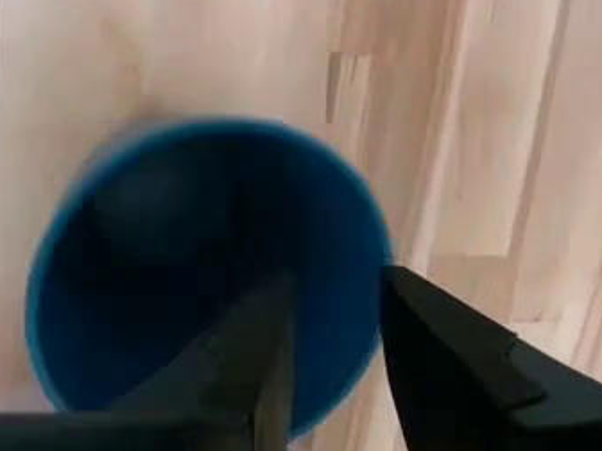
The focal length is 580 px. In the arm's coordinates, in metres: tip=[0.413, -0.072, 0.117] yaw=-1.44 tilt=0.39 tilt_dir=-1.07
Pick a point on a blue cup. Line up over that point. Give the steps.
Blue cup: pixel (214, 204)
Going straight down, the gripper lands at: (204, 183)
Gap right in the image ≈ 0.004 m
Gap up in the image ≈ -0.010 m
Image right, in the arm's axes = (cos(yaw), sin(yaw)) = (cos(-1.44), sin(-1.44)) = (0.130, -0.991)
Image up, in the arm's axes = (-sin(yaw), cos(yaw)) = (0.991, 0.130)
Move = gap right · image right + gap up · image up = 0.004 · (0.130, -0.991) + (-0.010) · (0.991, 0.130) = (-0.009, -0.005) m
Target = tip + move = (0.413, -0.072) + (-0.009, -0.005) = (0.404, -0.077) m
Length of the move = √((-0.009)² + (-0.005)²) = 0.010 m
Lined up to begin with (within 0.02 m)? 0.010 < 0.02, so yes
